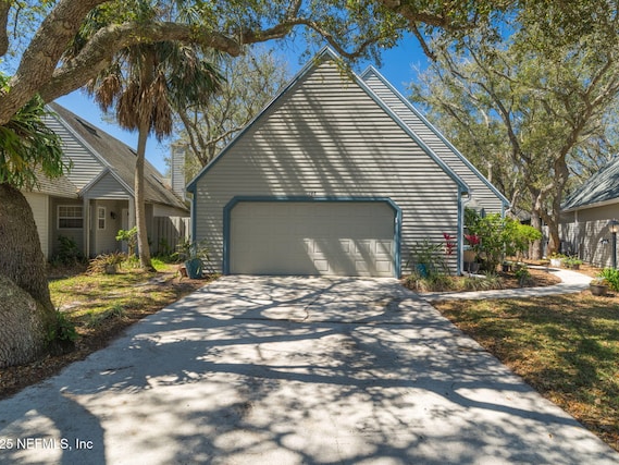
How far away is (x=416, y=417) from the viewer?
3078 millimetres

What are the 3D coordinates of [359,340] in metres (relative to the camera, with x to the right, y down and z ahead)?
(0.73, 1.55, 5.08)

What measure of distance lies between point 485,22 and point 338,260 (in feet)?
21.2

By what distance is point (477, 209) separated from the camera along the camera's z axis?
15.1 m

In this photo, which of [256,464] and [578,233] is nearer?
[256,464]

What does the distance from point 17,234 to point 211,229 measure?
19.9 feet

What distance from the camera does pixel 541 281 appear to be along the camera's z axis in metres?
9.74

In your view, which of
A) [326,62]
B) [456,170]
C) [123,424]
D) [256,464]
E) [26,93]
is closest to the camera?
[256,464]

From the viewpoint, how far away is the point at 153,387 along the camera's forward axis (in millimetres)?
3640

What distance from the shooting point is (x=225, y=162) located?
404 inches

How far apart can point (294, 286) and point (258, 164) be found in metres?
3.74

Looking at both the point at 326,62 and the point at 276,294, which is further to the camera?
the point at 326,62

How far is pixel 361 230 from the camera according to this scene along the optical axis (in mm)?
10135

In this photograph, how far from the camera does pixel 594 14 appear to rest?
22.6ft

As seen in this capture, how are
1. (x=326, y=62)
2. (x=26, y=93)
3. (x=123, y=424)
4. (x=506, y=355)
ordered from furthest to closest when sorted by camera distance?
(x=326, y=62), (x=506, y=355), (x=26, y=93), (x=123, y=424)

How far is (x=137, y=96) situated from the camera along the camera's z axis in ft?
33.8

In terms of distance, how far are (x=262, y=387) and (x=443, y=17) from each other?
6225 mm

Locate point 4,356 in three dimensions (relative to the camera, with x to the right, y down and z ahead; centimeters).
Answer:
(-326, 133, 390)

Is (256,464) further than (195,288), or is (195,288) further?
(195,288)

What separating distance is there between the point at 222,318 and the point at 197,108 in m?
8.61

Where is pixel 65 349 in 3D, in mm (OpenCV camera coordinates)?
(-2966, 1419, 4406)

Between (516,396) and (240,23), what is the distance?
721cm

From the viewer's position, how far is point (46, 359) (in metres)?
4.16
